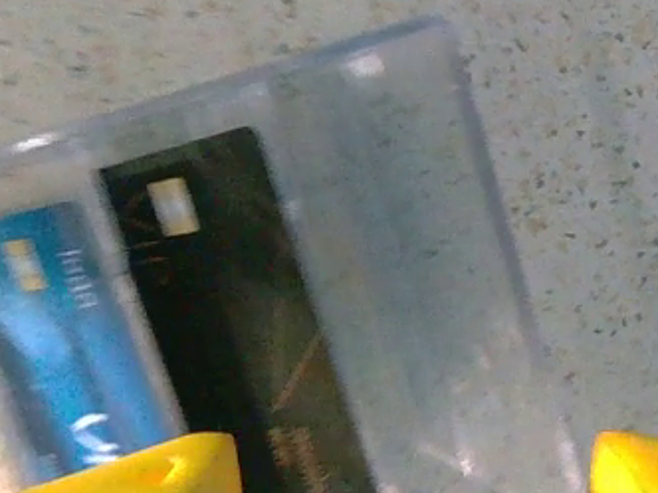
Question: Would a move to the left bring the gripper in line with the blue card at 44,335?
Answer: yes

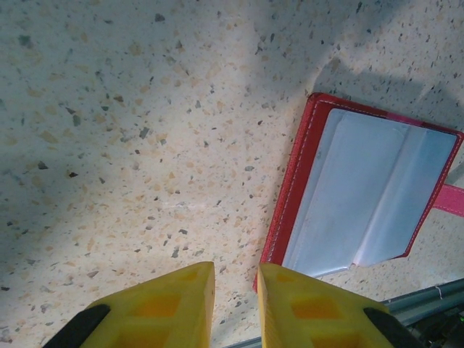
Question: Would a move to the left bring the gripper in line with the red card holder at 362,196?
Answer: no

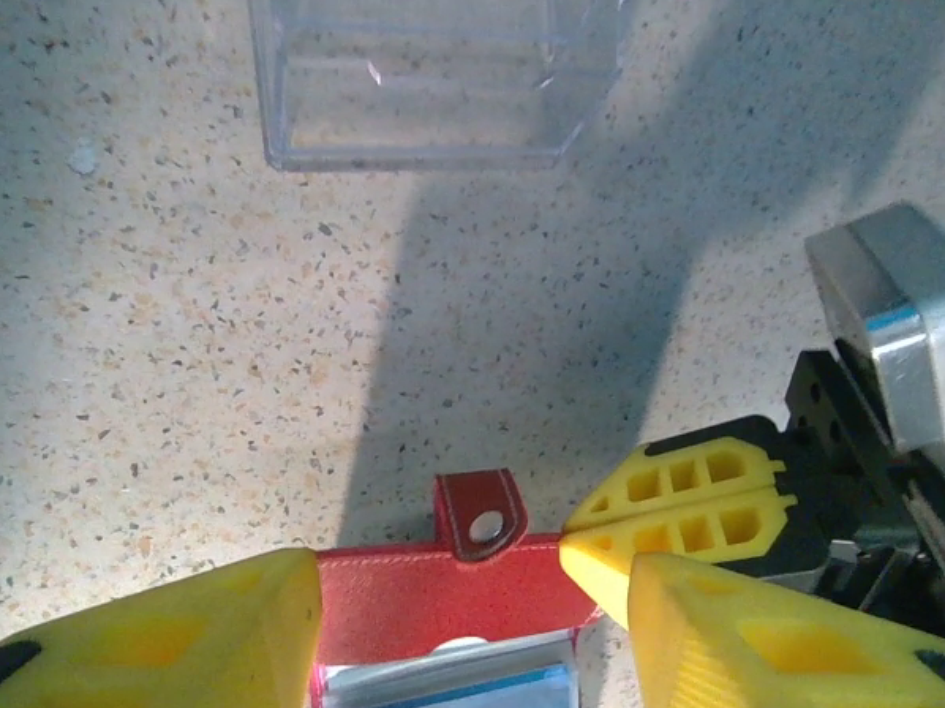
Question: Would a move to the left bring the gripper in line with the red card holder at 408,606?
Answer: yes

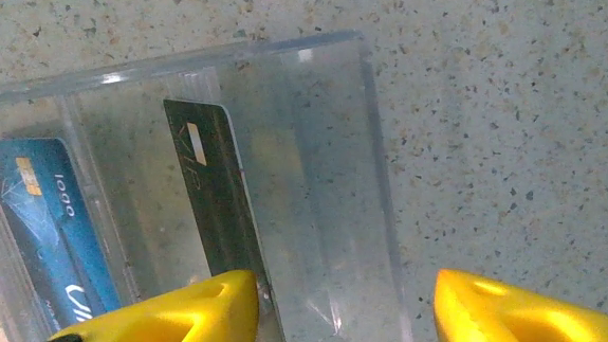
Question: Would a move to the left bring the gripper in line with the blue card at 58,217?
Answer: yes

